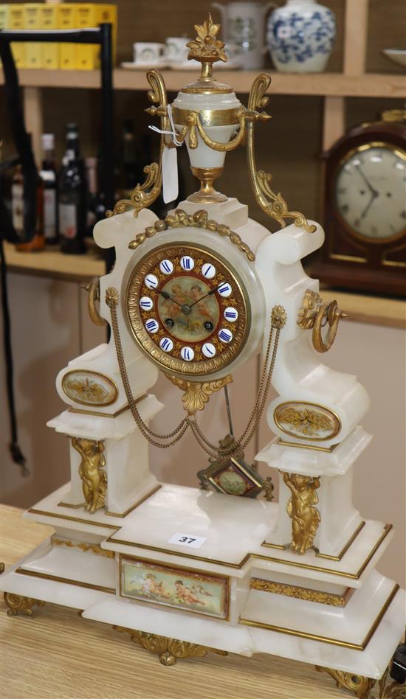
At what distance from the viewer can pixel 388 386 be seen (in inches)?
95.0

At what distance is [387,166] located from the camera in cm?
241

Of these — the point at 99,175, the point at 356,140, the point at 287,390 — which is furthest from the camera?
the point at 99,175

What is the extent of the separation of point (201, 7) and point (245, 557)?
231cm

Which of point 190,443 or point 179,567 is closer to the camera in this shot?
point 179,567

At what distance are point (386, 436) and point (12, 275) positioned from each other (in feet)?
3.96

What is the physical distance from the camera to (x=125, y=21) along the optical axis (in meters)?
3.26

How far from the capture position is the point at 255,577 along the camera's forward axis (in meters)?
1.29

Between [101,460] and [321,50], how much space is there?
5.34ft

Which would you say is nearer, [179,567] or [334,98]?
[179,567]

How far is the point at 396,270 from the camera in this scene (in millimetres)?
2486

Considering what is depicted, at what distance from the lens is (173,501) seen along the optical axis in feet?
4.62

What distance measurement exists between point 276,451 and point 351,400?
0.12 metres

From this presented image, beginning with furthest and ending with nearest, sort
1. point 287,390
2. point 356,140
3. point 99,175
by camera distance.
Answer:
point 99,175, point 356,140, point 287,390

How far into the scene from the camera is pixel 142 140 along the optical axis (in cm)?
315

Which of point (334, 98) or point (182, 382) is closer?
point (182, 382)

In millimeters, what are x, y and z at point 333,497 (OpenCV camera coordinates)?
(170, 193, 1256)

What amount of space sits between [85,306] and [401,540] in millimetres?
1110

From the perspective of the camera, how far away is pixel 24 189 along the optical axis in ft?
7.34

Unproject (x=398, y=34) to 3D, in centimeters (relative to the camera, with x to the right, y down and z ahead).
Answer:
(57, -92, 282)

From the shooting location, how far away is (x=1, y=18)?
10.1 feet

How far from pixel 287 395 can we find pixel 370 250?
1.36 meters

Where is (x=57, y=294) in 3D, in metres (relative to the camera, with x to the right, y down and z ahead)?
(-0.43, -0.16, 2.84)
